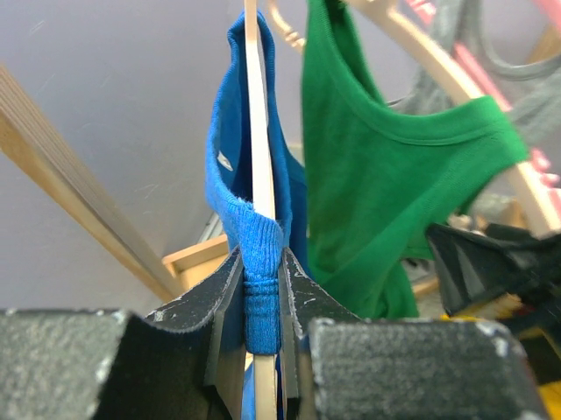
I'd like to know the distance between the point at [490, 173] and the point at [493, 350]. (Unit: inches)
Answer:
9.0 inches
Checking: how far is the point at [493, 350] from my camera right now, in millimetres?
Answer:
32 millimetres
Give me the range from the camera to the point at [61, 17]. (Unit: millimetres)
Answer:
322 millimetres
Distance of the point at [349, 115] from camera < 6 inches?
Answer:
no
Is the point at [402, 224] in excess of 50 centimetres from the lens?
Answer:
no
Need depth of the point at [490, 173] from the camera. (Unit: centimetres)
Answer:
22.4 centimetres
